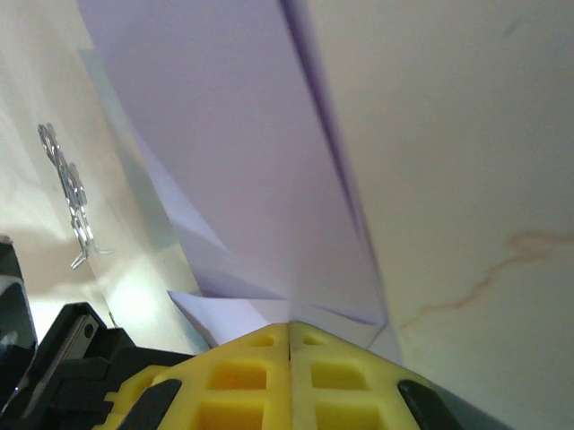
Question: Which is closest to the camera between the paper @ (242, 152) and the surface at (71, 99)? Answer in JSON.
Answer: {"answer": "paper @ (242, 152)"}

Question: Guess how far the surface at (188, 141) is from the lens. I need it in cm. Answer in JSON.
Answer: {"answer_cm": 10.4}

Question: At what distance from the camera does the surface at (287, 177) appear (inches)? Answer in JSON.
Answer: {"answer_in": 2.9}

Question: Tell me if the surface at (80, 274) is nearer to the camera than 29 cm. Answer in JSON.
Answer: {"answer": false}

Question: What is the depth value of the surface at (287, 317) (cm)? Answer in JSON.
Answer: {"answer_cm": 9.9}

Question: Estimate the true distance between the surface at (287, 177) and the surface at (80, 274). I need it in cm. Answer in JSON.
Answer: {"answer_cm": 72.0}

